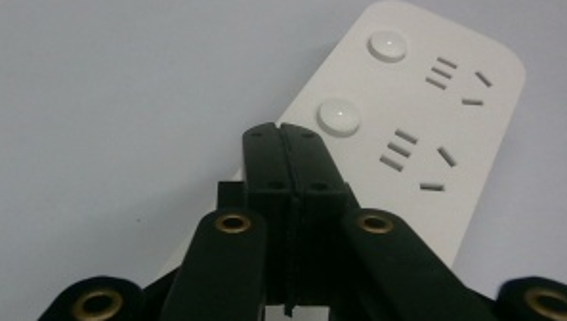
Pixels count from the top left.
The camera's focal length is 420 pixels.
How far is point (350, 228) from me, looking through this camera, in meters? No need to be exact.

0.08m.

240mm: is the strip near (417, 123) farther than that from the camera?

No.

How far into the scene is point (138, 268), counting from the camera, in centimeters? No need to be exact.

14cm.

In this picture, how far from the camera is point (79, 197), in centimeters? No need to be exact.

15cm.

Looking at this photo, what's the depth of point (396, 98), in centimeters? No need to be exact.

15cm.

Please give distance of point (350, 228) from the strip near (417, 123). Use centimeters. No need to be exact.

8cm.

